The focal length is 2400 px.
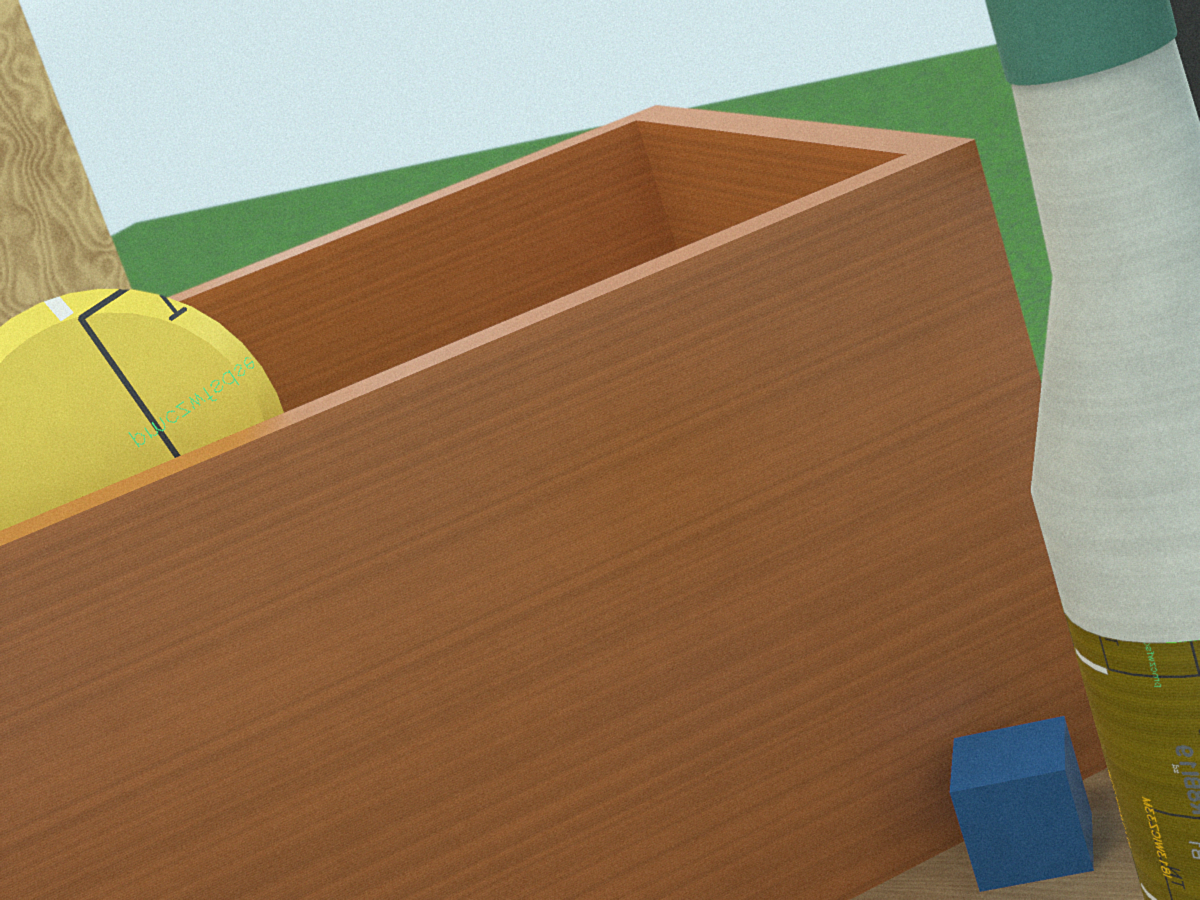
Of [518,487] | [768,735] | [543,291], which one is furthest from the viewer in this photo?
[543,291]

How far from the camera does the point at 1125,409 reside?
416 mm

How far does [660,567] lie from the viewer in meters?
0.572

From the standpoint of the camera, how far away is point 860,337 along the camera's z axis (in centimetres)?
58.0

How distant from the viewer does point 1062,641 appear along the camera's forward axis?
61.7 cm

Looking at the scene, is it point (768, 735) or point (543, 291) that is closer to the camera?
point (768, 735)

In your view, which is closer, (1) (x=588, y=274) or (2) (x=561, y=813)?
(2) (x=561, y=813)

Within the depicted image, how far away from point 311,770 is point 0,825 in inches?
2.75

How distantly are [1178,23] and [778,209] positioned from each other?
0.104 meters

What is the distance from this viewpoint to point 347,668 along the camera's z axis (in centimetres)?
54.7

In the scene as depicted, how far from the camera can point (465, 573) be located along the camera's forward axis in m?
0.554

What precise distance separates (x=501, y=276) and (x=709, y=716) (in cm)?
20.7

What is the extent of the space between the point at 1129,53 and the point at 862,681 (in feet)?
0.762

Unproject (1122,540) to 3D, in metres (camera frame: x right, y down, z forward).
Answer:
(0.091, 0.016, 0.419)

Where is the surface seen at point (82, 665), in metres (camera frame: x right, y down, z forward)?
(-0.113, 0.047, 0.524)

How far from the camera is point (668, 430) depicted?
56.6 centimetres

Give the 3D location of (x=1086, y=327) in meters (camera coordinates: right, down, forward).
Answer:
(0.085, -0.021, 0.420)

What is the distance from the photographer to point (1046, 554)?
0.611 metres

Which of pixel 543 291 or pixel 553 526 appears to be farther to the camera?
pixel 543 291

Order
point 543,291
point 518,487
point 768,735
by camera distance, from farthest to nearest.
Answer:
1. point 543,291
2. point 768,735
3. point 518,487

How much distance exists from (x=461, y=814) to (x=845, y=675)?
0.103 m

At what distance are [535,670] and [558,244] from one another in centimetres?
21.7

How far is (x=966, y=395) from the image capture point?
594 millimetres
